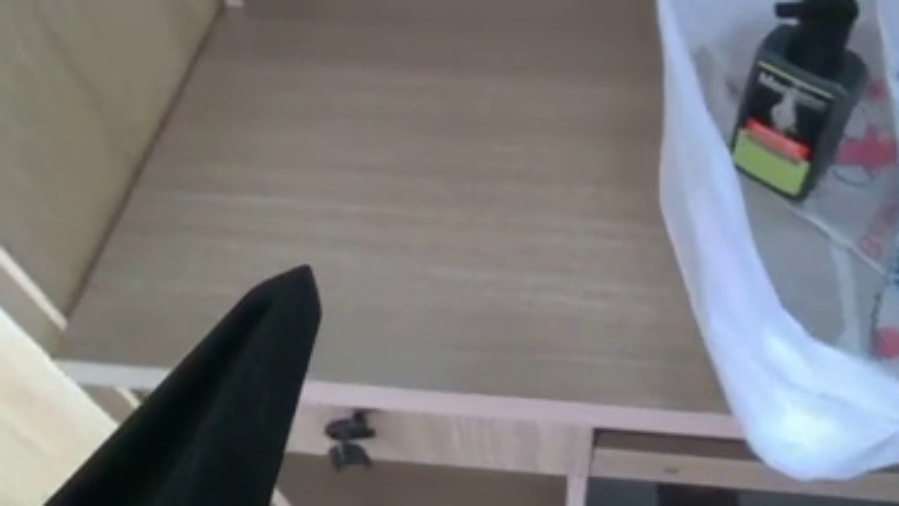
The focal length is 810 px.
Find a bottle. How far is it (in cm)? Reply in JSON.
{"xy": [807, 72], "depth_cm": 44.5}
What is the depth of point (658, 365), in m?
0.45
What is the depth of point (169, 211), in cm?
50.7
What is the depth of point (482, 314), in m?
0.47
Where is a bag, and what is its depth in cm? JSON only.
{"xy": [807, 275], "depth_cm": 48.4}
